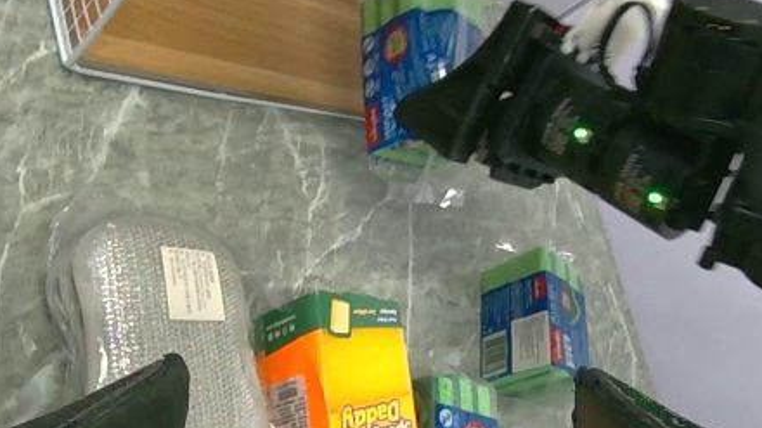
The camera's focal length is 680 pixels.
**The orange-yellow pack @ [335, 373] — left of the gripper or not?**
yes

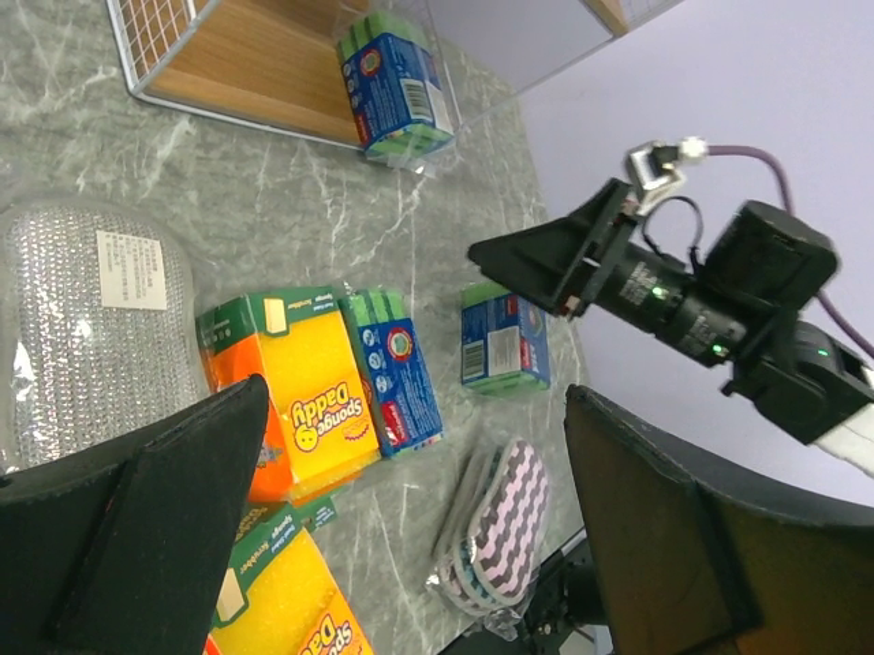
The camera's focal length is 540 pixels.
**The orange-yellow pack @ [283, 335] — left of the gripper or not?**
yes

